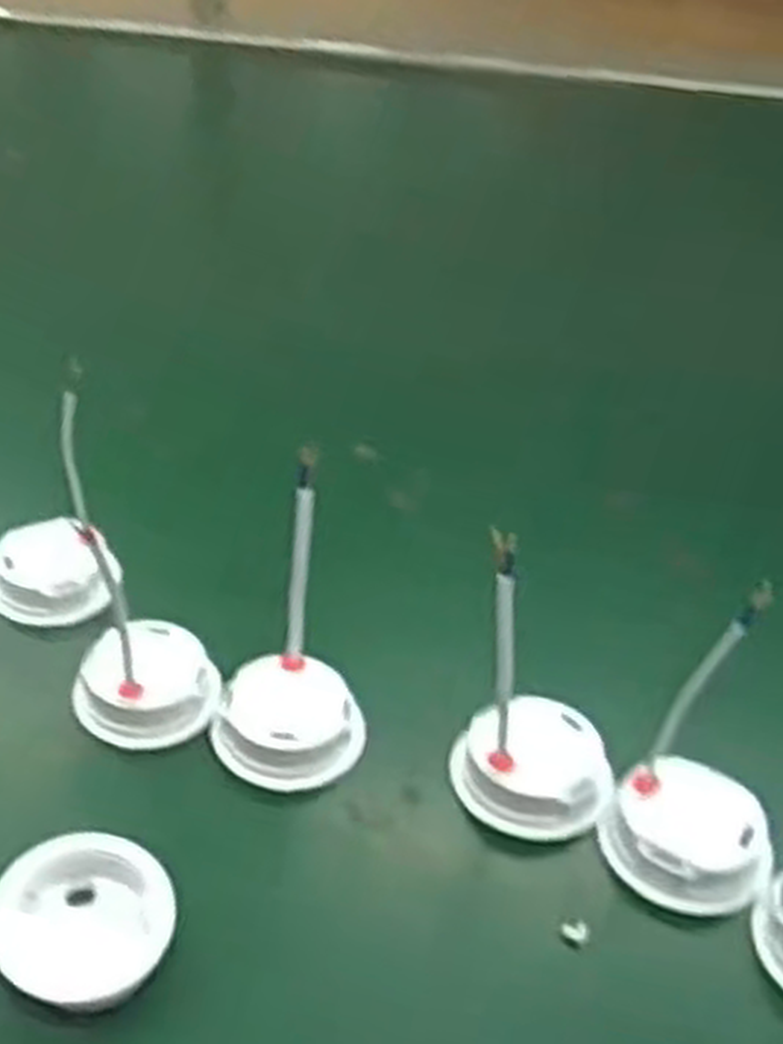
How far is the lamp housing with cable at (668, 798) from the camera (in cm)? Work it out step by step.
Edges: (749, 593), (751, 901)
Physical size ≈ 12.6 cm
Apparent size = √((751 - 749)² + (901 - 593)²) = 308 px
Focal length ≈ 1210 px
Depth = focal length × physical size / apparent size = 1210 × 12.6 / 308 = 49.5 cm
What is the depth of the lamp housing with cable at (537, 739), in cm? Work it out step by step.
Edges: (491, 529), (608, 799)
Physical size ≈ 12.8 cm
Apparent size = √((608 - 491)² + (799 - 529)²) = 294 px
Depth = focal length × physical size / apparent size = 1210 × 12.8 / 294 = 52.7 cm
